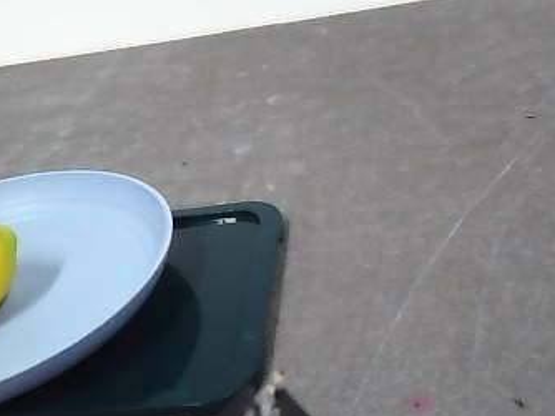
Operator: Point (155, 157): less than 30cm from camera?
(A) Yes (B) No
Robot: B
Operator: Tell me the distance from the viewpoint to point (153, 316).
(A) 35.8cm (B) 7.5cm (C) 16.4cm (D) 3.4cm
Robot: A
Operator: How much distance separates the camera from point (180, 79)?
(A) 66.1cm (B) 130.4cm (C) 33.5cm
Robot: A
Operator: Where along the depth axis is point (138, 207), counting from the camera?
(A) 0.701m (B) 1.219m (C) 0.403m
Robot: C
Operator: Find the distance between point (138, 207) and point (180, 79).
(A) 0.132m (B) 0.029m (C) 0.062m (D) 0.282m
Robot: D
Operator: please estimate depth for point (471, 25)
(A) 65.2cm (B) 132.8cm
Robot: A
